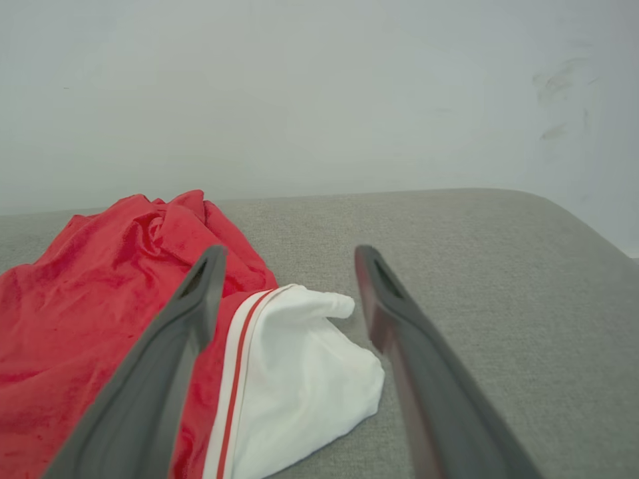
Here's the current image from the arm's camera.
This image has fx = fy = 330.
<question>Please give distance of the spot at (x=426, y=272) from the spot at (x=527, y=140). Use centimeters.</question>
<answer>The Euclidean distance from the spot at (x=426, y=272) to the spot at (x=527, y=140) measures 45.1 centimeters.</answer>
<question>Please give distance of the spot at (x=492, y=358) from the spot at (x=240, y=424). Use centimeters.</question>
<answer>The Euclidean distance from the spot at (x=492, y=358) to the spot at (x=240, y=424) measures 18.4 centimeters.</answer>
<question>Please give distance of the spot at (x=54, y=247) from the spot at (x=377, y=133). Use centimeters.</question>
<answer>The Euclidean distance from the spot at (x=54, y=247) to the spot at (x=377, y=133) measures 51.4 centimeters.</answer>
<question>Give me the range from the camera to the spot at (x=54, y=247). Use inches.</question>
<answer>The spot at (x=54, y=247) lies at roughly 13.2 inches from the camera.</answer>
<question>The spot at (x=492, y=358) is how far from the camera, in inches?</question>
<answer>Looking through the camera, the spot at (x=492, y=358) is about 9.9 inches away.</answer>
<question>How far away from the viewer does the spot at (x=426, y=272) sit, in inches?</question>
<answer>From where the picture was taken, the spot at (x=426, y=272) is about 12.7 inches away.</answer>
